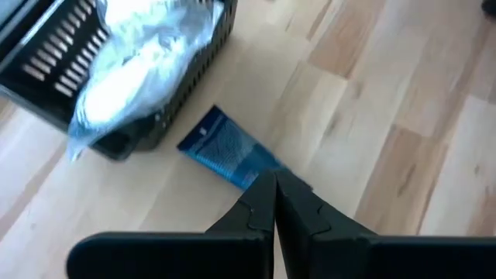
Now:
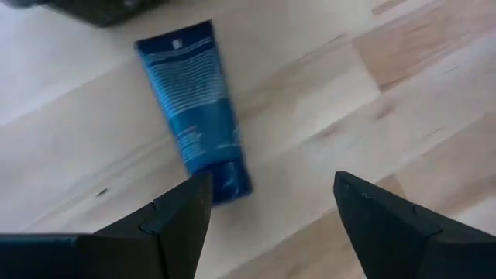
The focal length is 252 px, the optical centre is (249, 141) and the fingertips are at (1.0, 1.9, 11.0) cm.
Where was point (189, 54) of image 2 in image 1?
[215, 132]
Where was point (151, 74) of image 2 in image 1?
[200, 157]
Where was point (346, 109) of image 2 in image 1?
[334, 103]
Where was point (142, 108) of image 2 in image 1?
[205, 184]
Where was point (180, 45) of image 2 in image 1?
[205, 131]
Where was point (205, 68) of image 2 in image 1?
[231, 133]
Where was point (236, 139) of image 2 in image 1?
[280, 164]
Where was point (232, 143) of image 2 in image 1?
[280, 166]
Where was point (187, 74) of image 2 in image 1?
[223, 143]
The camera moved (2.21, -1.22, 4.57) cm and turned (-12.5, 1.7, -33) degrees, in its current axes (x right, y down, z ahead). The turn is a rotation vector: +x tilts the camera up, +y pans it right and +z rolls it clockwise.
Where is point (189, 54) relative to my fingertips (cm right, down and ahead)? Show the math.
Same point in image 1: (215, 132)
Lens distortion: small
Without the rotation = (215, 132) rotated by (12.5, -1.7, 33) degrees = (233, 58)
Shift in x = 233 - 189 = 44 px
Pixels from centre = 233 - 249 = -16 px
Depth = (focal length × move right - pixels from centre × move ahead) / shift = (252 × 2.21 - (-16) × 4.57) / 44 = (556.92 - (-73.12)) / 44 = 630.04 / 44 = 14.3 cm
Right of the camera = (x - centre x) × depth / focal length = (189 - 249) × 14.3 / 252 = -3.4 cm
Down from the camera = (y - centre y) × depth / focal length = (54 - 141) × 14.3 / 252 = -4.9 cm
From the fingertips = (right, down, depth) - fingertips = (-3.4, -4.9, 14.3) - (1.0, 1.9, 11.0) = (-4.4, -6.8, 3.3) cm
Would the fingertips close on that exact spot? no
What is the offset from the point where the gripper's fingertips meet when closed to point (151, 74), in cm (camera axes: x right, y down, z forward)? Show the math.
Same point in image 1: (200, 157)
Lens distortion: small
Without the rotation = (200, 157) rotated by (12.5, -1.7, 33) degrees = (206, 72)
Shift in x = 206 - 151 = 55 px
Pixels from centre = 206 - 249 = -43 px
Depth = (focal length × move right - pixels from centre × move ahead) / shift = (252 × 2.21 - (-43) × 4.57) / 55 = (556.92 - (-196.51)) / 55 = 753.43 / 55 = 13.7 cm
Right of the camera = (x - centre x) × depth / focal length = (151 - 249) × 13.7 / 252 = -5.3 cm
Down from the camera = (y - centre y) × depth / focal length = (74 - 141) × 13.7 / 252 = -3.6 cm
From the fingertips = (right, down, depth) - fingertips = (-5.3, -3.6, 13.7) - (1.0, 1.9, 11.0) = (-6.3, -5.5, 2.7) cm
Would the fingertips close on that exact spot? no
